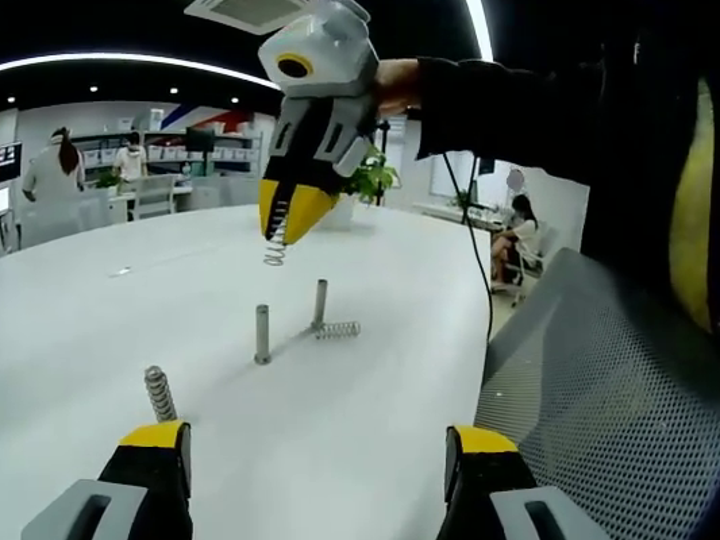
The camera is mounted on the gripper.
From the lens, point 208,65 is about 290.6 cm away.
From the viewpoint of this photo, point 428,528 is 11.6 cm away.
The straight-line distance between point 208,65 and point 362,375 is 459.5 cm.
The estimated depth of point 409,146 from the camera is 534.1 cm.
